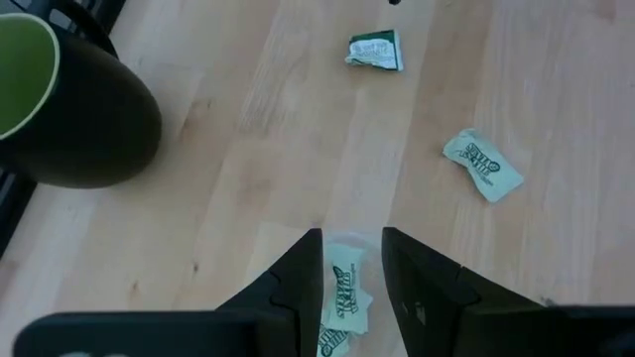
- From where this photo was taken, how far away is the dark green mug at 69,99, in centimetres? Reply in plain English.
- The range from the camera to the dark green mug at 69,99 is 18.1 cm.
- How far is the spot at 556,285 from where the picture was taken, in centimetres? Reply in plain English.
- In this image, the depth of the spot at 556,285 is roughly 21.7 cm.
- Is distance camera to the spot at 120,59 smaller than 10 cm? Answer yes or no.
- No
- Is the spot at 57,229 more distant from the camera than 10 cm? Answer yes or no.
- Yes
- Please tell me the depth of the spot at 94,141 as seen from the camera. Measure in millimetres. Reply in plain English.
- In this image, the depth of the spot at 94,141 is roughly 203 mm.
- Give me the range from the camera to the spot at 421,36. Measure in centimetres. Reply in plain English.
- The camera is separated from the spot at 421,36 by 27.7 cm.
